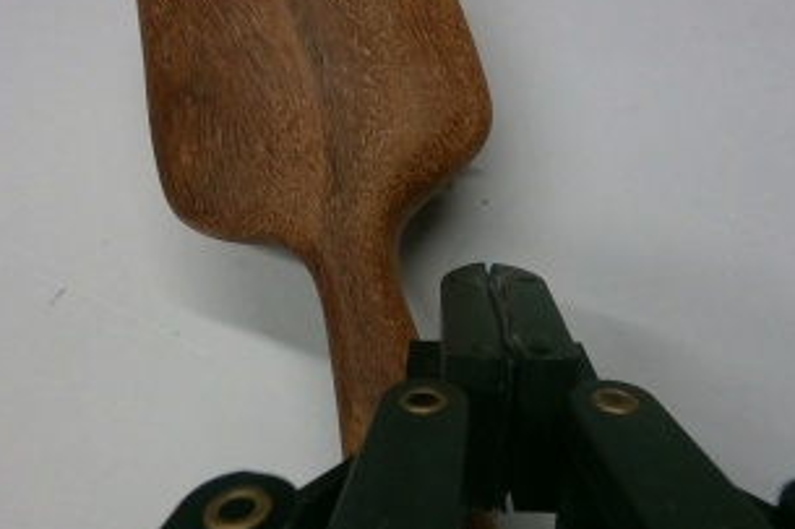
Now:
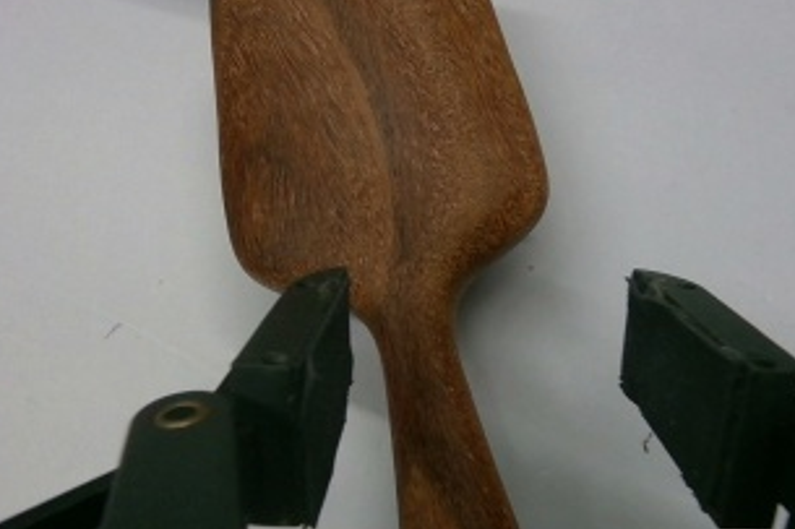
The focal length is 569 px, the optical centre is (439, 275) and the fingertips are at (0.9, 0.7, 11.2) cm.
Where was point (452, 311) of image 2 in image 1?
[392, 243]
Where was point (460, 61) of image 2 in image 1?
out of view
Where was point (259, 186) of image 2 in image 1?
[186, 127]
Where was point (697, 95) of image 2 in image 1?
[655, 14]
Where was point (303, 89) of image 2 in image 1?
[227, 23]
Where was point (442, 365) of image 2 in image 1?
[382, 297]
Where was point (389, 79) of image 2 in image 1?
[317, 5]
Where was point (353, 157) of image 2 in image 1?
[280, 89]
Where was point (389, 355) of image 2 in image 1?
[326, 291]
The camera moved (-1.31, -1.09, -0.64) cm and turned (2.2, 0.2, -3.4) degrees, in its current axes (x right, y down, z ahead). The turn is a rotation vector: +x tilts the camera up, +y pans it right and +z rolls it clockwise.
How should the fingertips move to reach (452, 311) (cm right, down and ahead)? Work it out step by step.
Match in image 1: (392, 243)
Lens distortion: small
Corrected for the turn = (392, 243) rotated by (-2.2, -0.2, 3.4) degrees = (391, 262)
Shift in x = 391 - 452 = -61 px
Pixels from centre = 391 - 439 = -48 px
Depth = (focal length · move right - pixels from centre · move ahead) / shift = (569 · (-1.31) - (-48) · (-0.64)) / (-61) = (-745.39 - 30.72) / (-61) = -776.11 / (-61) = 12.7 cm
Right of the camera = (x - centre x) · depth / focal length = (452 - 439) · 12.7 / 569 = 0.3 cm
Down from the camera = (y - centre y) · depth / focal length = (311 - 275) · 12.7 / 569 = 0.8 cm
From the fingertips = (right, down, depth) - fingertips = (0.3, 0.8, 12.7) - (0.9, 0.7, 11.2) = (-0.6, 0.1, 1.5) cm
Between the fingers? maybe
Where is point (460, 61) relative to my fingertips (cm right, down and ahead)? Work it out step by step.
Match in image 1: out of view, so can't triangulate
Depth by eye ≈ 14.8 cm
Right of the camera = (x - centre x) · depth / focal length = (460 - 439) · 14.8 / 569 = 0.5 cm
Down from the camera = (y - centre y) · depth / focal length = (61 - 275) · 14.8 / 569 = -5.6 cm
From the fingertips = (right, down, depth) - fingertips = (0.5, -5.6, 14.8) - (0.9, 0.7, 11.2) = (-0.4, -6.3, 3.6) cm
Between the fingers? no
